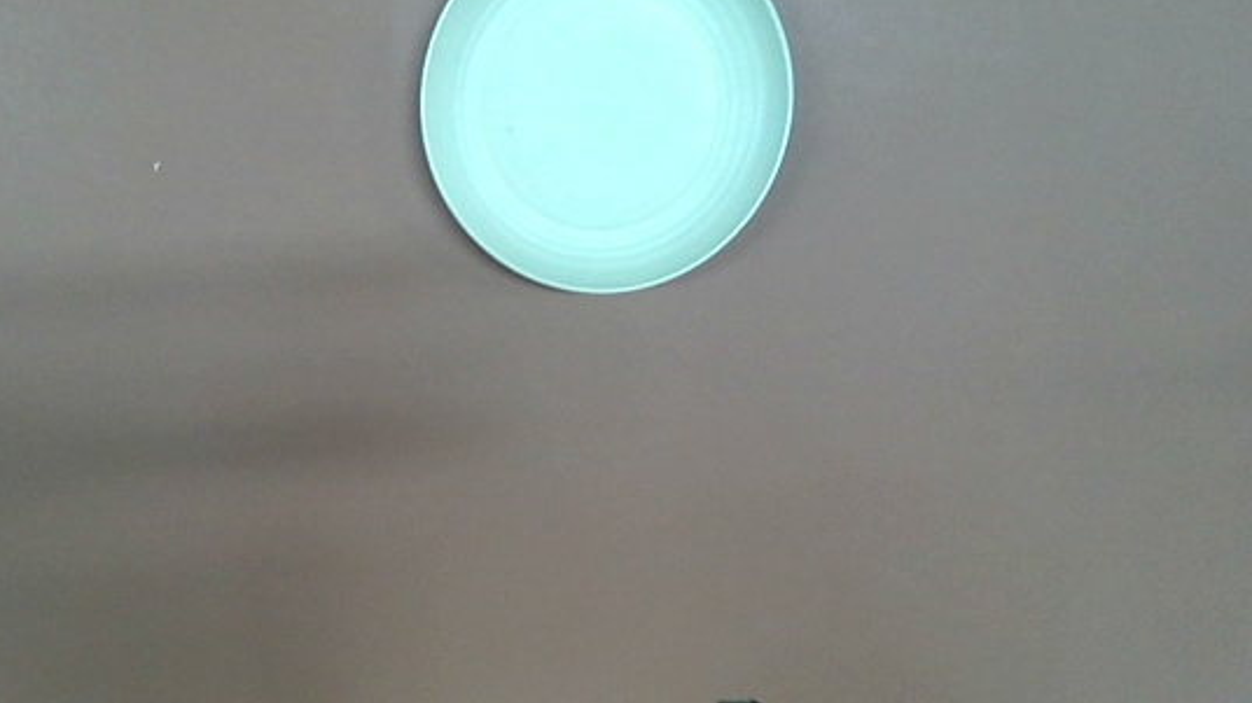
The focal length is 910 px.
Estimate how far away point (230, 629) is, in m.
0.67
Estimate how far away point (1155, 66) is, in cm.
56.1
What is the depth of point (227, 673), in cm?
68.3
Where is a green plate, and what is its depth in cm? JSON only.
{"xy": [610, 82], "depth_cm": 55.9}
